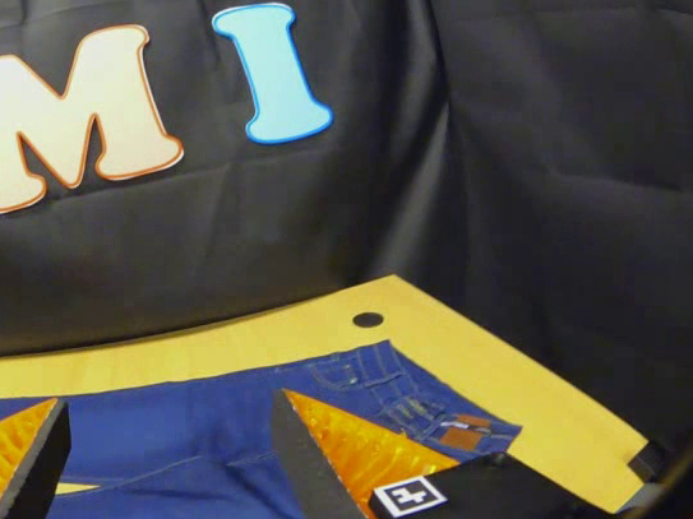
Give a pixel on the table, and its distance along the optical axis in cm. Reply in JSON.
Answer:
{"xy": [495, 379], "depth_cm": 53.5}

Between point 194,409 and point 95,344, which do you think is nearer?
point 194,409

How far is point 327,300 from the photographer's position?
83.0cm

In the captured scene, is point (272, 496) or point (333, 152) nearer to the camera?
point (272, 496)

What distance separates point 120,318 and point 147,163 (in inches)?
13.07

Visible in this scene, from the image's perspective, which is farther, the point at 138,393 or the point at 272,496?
the point at 138,393

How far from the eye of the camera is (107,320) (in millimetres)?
663

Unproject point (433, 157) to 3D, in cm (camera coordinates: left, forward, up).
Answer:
(-22.8, 97.8, 26.5)

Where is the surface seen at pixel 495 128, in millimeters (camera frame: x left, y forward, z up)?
(-404, 946, 337)

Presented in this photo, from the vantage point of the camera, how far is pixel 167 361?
61.8 centimetres

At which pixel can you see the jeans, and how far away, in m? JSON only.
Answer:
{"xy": [179, 496], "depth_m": 0.326}

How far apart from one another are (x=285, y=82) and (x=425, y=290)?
2.095 ft

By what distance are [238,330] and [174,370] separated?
0.519ft

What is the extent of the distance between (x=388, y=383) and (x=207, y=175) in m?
0.490

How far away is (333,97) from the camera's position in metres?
0.790

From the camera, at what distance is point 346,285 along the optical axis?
36.13 inches

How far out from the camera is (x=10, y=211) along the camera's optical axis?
0.503 m

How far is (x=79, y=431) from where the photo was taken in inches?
16.05

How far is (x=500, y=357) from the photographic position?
0.583 metres
